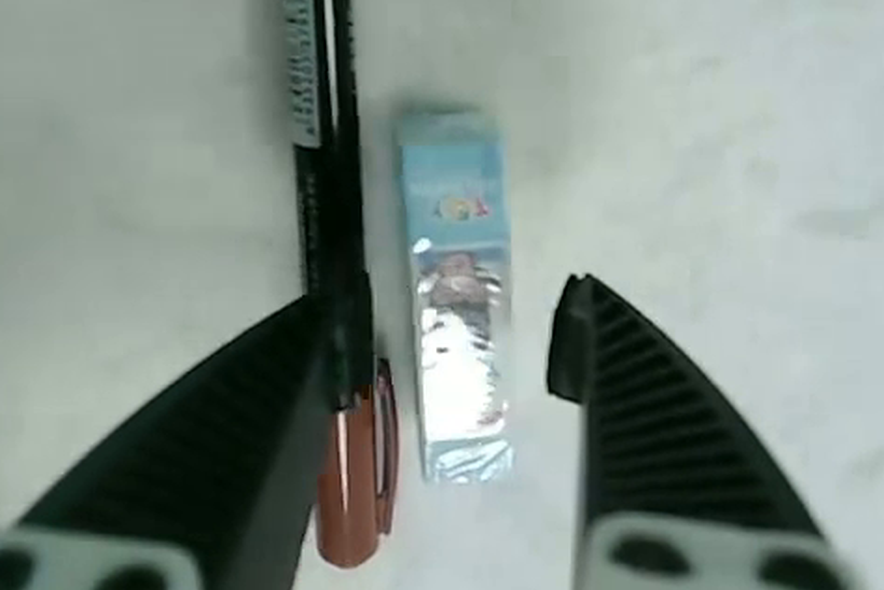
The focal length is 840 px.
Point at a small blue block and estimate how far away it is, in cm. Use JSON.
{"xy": [454, 196], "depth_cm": 14.1}
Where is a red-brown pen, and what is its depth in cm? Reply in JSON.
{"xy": [310, 8], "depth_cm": 13.1}
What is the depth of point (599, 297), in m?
0.125
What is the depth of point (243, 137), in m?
0.144
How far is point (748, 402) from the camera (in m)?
0.161
